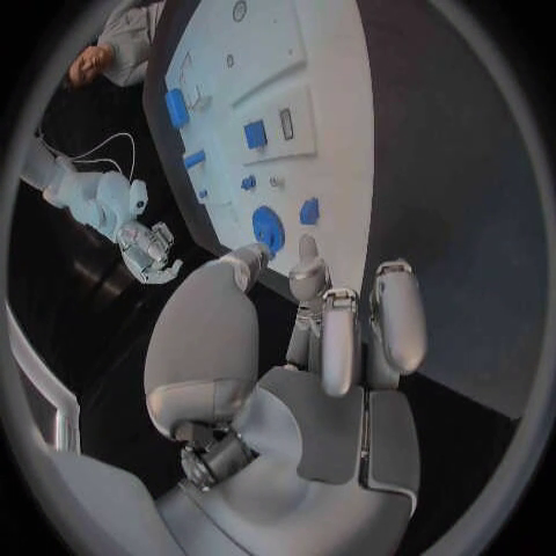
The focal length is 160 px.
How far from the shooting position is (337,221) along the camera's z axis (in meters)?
0.16

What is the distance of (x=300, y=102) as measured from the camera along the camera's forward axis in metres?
0.10

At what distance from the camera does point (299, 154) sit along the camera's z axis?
0.14m

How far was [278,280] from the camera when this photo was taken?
1.011ft

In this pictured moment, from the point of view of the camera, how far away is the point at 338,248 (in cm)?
17.3

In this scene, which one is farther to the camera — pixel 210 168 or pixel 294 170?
pixel 210 168

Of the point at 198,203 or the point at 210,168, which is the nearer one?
the point at 210,168

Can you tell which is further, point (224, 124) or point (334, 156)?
point (224, 124)

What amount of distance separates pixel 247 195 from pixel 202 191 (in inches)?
5.39

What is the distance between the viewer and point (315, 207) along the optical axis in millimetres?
158

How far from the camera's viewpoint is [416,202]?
0.09 m

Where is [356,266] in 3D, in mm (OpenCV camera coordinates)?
(86, -9, 168)

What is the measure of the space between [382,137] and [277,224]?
0.15 meters

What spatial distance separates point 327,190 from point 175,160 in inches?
17.78

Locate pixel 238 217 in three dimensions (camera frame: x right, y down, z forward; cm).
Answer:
(-8.3, -9.3, 28.8)

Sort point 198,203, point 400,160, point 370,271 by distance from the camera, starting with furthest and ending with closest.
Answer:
point 198,203 > point 370,271 > point 400,160

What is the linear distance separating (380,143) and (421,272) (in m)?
0.10

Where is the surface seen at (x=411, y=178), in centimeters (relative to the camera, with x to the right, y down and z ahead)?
(10.3, -6.2, 8.8)

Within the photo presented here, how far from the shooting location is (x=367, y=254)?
0.15 metres

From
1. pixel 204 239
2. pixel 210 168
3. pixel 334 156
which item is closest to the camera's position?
pixel 334 156

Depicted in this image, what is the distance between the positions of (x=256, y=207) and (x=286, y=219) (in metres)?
0.06

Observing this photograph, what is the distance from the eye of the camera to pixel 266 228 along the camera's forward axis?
0.21 meters

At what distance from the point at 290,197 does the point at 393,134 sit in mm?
125
